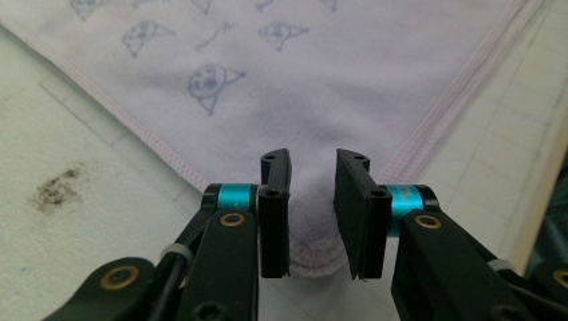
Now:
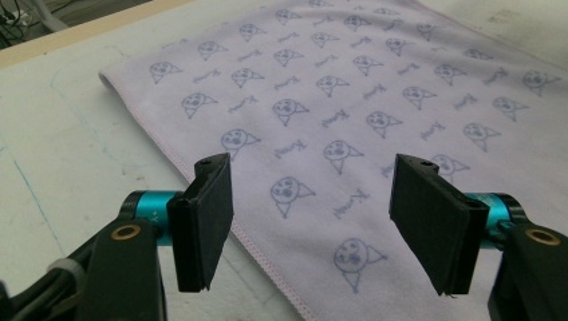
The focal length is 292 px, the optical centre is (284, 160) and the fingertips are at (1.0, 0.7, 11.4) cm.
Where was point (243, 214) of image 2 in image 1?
[89, 64]
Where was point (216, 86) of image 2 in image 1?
out of view
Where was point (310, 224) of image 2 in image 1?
[163, 58]
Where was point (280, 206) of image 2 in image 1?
[131, 48]
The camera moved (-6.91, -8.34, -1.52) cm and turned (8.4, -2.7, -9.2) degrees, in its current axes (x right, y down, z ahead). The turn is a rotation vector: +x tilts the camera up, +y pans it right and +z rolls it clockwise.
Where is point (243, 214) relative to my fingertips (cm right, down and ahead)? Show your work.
In image 1: (89, 64)
Lens distortion: small
Without the rotation = (89, 64) rotated by (-8.4, 2.7, 9.2) degrees = (129, 85)
Shift in y = 85 − 214 = -129 px
Pixels from centre = 85 − 160 = -75 px
Depth = (focal length × move down − pixels from centre × move ahead) ÷ shift = (292 × (-8.34) − (-75) × (-1.52)) ÷ (-129) = (-2435.28 − 114) ÷ (-129) = -2549.28 ÷ (-129) = 19.8 cm
Right of the camera = (x − centre x) × depth ÷ focal length = (243 − 284) × 19.8 ÷ 292 = -2.8 cm
Down from the camera = (y − centre y) × depth ÷ focal length = (214 − 160) × 19.8 ÷ 292 = 3.7 cm
From the fingertips = (right, down, depth) − fingertips = (-2.8, 3.7, 19.8) − (1.0, 0.7, 11.4) = (-3.8, 3.0, 8.4) cm
Between the fingers? no
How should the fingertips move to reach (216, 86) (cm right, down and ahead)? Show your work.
In image 1: out of view, so can't triangulate
Depth ≈ 27.3 cm
Right of the camera = (x − centre x) × depth ÷ focal length = (216 − 284) × 27.3 ÷ 292 = -6.4 cm
Down from the camera = (y − centre y) × depth ÷ focal length = (86 − 160) × 27.3 ÷ 292 = -6.9 cm
From the fingertips = (right, down, depth) − fingertips = (-6.4, -6.9, 27.3) − (1.0, 0.7, 11.4) = (-7.4, -7.6, 15.9) cm
Between the fingers? no
